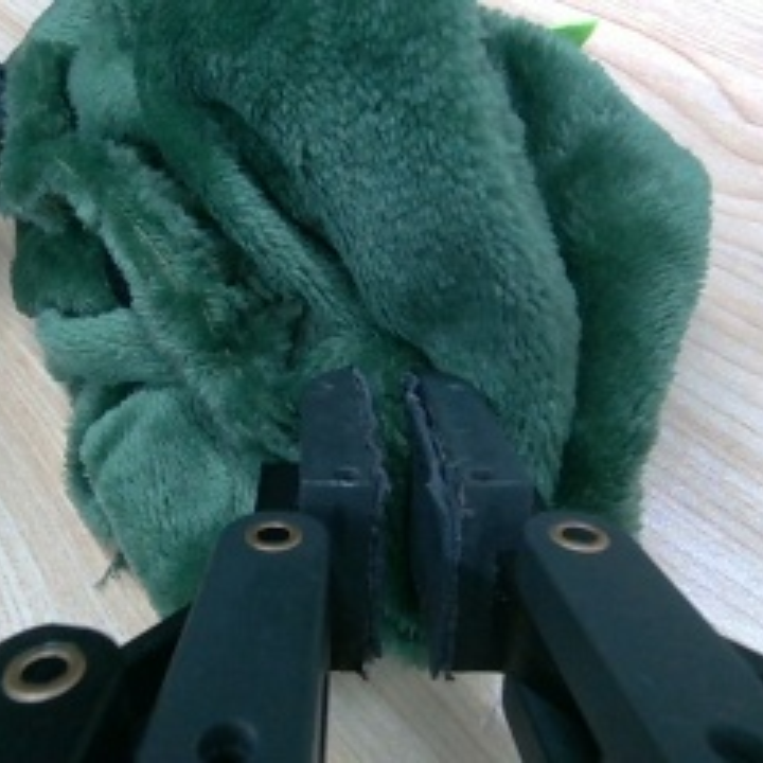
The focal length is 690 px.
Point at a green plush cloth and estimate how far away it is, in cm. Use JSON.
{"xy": [332, 182], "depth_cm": 10.9}
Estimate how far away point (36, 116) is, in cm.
13.5
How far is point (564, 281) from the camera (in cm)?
10.3
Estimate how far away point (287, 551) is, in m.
0.07
